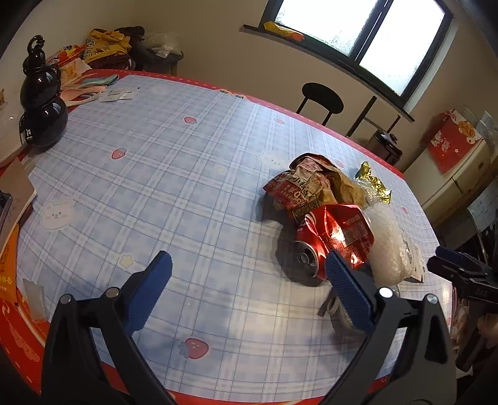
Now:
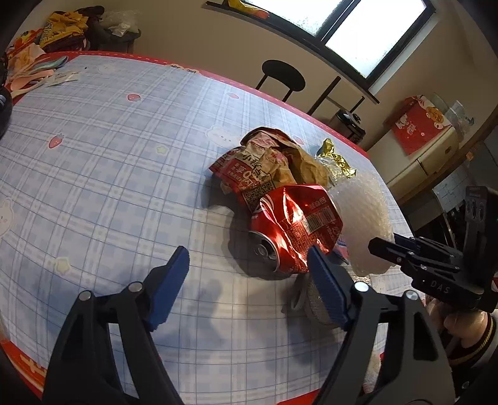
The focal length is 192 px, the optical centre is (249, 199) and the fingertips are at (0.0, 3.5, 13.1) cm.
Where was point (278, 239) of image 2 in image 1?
[319, 248]
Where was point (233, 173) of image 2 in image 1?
[285, 193]
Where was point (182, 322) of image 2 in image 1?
[233, 315]
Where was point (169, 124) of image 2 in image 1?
[225, 147]
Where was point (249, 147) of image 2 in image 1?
[298, 171]
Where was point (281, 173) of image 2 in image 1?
[324, 194]
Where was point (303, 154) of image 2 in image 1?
[343, 177]
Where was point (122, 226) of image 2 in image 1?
[186, 232]
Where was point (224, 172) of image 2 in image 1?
[277, 192]
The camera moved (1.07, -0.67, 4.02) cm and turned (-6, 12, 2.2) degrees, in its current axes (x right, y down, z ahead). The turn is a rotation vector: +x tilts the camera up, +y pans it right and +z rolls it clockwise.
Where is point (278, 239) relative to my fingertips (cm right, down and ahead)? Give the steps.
Match in image 1: (319, 248)
Lens distortion: too large to triangulate
Depth by eye ≈ 17.5 cm
Right of the camera ≈ 2.8 cm
Down from the camera ≈ 3.6 cm
From the fingertips = (right, down, depth) − fingertips = (2.8, 3.6, 17.5) − (0.0, 3.5, 13.1) = (2.8, 0.1, 4.4) cm
If I closed now, would that point be between the fingertips? no
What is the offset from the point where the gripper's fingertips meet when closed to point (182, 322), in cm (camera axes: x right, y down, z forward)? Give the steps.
Match in image 1: (233, 315)
Lens distortion: too large to triangulate
Depth by eye ≈ 14.1 cm
Right of the camera ≈ -6.1 cm
Down from the camera ≈ 11.2 cm
From the fingertips = (right, down, depth) − fingertips = (-6.1, 11.2, 14.1) − (0.0, 3.5, 13.1) = (-6.1, 7.7, 1.0) cm
If I closed now, would that point be between the fingertips? no
